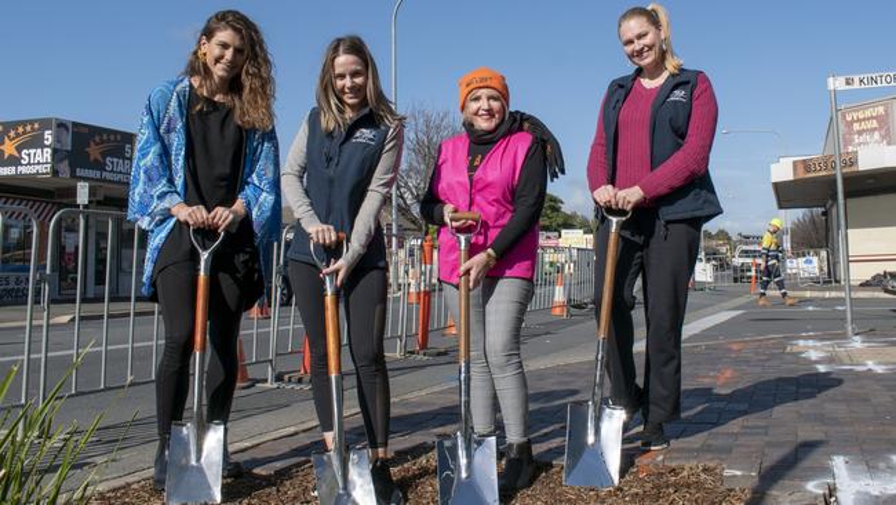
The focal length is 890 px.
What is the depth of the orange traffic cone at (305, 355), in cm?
742.6
